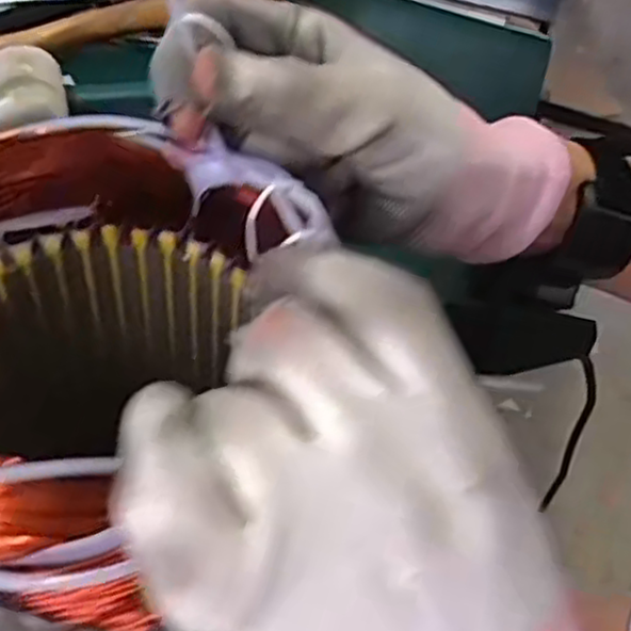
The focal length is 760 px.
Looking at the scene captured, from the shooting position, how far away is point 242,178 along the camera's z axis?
0.223 m

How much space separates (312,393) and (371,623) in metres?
0.047

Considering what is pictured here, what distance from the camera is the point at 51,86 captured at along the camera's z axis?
1.489 feet

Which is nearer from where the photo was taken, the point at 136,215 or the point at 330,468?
the point at 330,468

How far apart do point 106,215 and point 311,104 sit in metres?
0.075

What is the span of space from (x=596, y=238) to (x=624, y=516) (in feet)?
3.685

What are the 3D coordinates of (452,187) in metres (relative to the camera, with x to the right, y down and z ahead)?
(0.045, -0.042, 0.244)

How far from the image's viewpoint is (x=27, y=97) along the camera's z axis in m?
0.431

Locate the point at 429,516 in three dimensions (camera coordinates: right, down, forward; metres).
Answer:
(0.023, 0.041, 0.156)

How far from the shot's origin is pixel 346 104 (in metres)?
0.215

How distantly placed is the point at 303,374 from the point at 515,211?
0.140 m

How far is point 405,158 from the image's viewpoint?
227mm

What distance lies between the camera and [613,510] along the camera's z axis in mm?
1281

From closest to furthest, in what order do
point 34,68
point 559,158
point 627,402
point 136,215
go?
point 136,215, point 559,158, point 34,68, point 627,402

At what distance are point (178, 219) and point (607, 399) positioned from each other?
1165mm

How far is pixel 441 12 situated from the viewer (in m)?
0.625

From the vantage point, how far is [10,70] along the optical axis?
44.4 cm

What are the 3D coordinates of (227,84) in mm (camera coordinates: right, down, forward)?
(-24, -63, 206)

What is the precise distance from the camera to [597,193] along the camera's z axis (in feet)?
0.947

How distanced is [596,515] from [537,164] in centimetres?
116.7

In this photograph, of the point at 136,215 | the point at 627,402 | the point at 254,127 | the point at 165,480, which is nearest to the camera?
the point at 165,480

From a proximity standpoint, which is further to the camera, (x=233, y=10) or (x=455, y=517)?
(x=233, y=10)

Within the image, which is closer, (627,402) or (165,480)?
(165,480)
